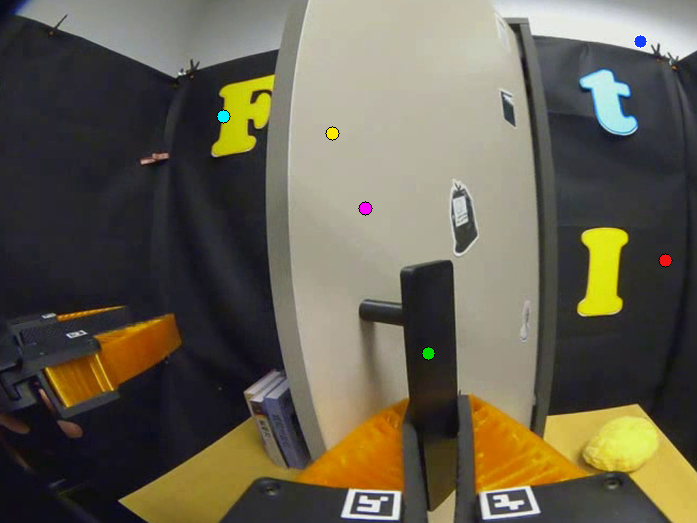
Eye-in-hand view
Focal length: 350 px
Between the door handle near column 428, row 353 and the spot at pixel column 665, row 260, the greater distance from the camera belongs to the spot at pixel column 665, row 260.
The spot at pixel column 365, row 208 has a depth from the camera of 0.152 metres.
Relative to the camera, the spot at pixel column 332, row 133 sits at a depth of 0.137 metres.
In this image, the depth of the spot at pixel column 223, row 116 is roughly 0.910 metres.
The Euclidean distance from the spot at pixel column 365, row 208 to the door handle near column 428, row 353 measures 0.077 metres.
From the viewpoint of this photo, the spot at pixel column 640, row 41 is 0.667 metres away.
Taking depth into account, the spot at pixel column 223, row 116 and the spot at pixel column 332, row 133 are 0.965 metres apart.
